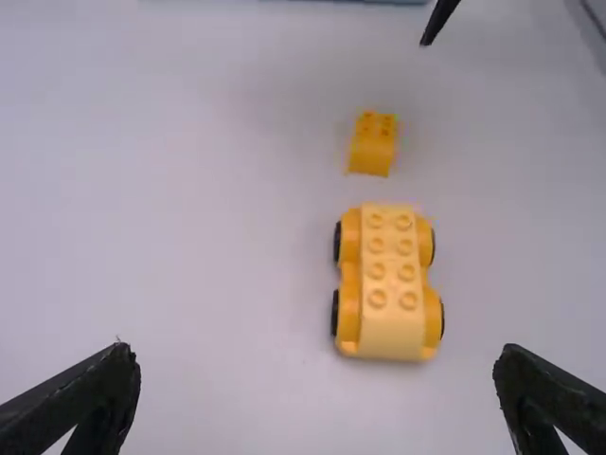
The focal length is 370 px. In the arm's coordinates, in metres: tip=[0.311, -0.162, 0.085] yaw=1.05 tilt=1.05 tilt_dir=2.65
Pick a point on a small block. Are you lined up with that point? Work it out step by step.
Small block: at (374, 145)
Where the gripper would land if it went straight down: (327, 424)
Error right in the picture: about 0.041 m
Error up in the picture: about 0.184 m
Picture right, in the arm's axes = (cos(yaw), sin(yaw)) = (cos(1.05), sin(1.05)) = (0.498, 0.867)
Picture up, in the arm's axes = (-sin(yaw), cos(yaw)) = (-0.867, 0.498)
Move = error right * picture right + error up * picture up = 0.041 * (0.498, 0.867) + 0.184 * (-0.867, 0.498) = (-0.139, 0.127) m
Target = tip + move = (0.311, -0.162) + (-0.139, 0.127) = (0.172, -0.035) m
Distance to move = sqrt((-0.139)^2 + 0.127^2) = 0.188 m
Lined up (within 0.02 m)? 0.188 >= 0.02, so no
